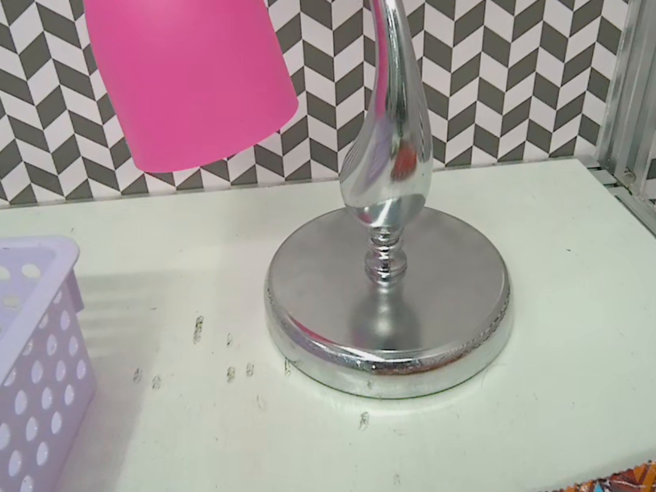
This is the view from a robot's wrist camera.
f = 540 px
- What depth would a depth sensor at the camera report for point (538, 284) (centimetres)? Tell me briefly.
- 34.7 cm.
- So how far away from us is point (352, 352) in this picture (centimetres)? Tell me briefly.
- Close to 28.0 cm.
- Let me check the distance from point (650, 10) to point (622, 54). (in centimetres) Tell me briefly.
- About 3.7 cm.
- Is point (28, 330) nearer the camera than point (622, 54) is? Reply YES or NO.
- YES
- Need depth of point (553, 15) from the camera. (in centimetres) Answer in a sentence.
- The camera is 42.7 cm from point (553, 15).
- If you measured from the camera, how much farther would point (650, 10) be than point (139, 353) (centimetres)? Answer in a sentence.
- It's 11.8 cm deeper.
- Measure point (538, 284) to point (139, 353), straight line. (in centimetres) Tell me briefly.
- Close to 24.4 cm.
